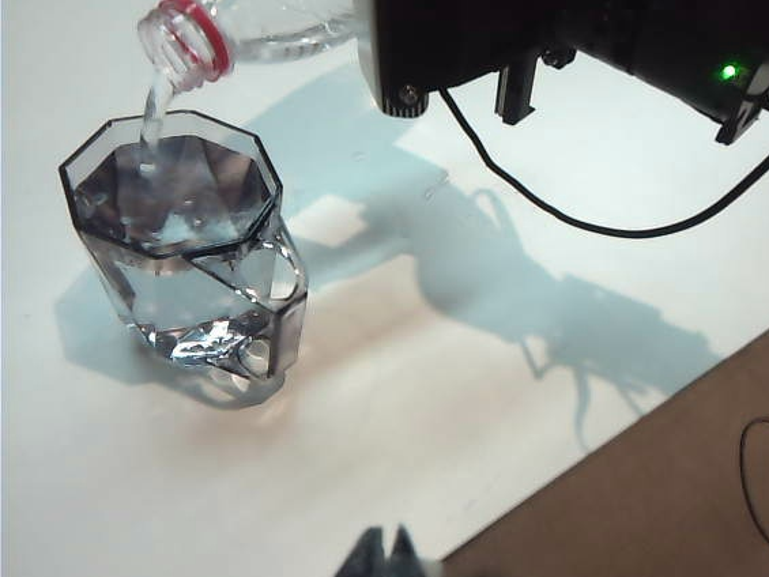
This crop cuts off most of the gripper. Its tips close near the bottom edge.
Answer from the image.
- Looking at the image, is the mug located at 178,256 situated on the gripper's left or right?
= left
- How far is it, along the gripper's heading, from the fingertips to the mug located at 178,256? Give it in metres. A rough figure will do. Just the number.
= 0.14
